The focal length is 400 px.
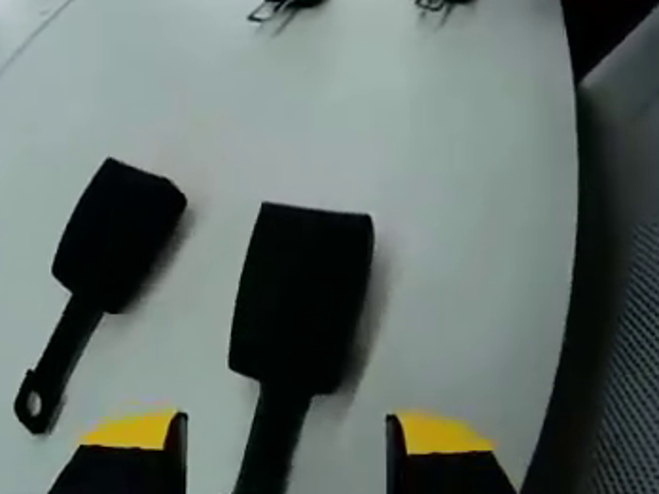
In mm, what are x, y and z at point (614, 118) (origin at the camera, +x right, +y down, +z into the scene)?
(185, -76, 200)

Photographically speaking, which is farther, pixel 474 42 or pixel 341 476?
pixel 474 42

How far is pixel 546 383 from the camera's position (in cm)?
15.3

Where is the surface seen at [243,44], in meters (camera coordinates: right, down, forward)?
(-0.059, -0.145, 0.256)

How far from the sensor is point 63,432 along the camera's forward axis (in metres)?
0.156

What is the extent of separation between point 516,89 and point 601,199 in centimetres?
8.5

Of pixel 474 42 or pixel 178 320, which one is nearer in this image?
pixel 178 320

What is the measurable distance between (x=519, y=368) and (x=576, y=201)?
9.5 cm

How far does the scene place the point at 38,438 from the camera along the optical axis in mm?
154

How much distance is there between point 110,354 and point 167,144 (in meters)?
0.127

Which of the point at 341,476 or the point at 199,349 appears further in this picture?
the point at 199,349

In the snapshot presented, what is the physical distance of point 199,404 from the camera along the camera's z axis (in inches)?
6.37

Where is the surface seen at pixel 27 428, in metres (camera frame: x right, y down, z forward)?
(-0.153, 0.100, 0.151)

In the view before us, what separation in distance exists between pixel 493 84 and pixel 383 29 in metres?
0.087

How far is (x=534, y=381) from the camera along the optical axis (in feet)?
0.506

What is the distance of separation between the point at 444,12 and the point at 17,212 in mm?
341

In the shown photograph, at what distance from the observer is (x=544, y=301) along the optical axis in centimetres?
16.8

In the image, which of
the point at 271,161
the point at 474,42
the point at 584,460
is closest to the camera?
the point at 584,460

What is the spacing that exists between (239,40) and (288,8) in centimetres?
5.1

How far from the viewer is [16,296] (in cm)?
18.8

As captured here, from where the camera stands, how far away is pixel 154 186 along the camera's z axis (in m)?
0.179

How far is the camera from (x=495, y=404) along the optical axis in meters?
0.153

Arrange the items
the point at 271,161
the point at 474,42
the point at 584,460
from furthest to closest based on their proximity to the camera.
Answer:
the point at 474,42 > the point at 271,161 > the point at 584,460
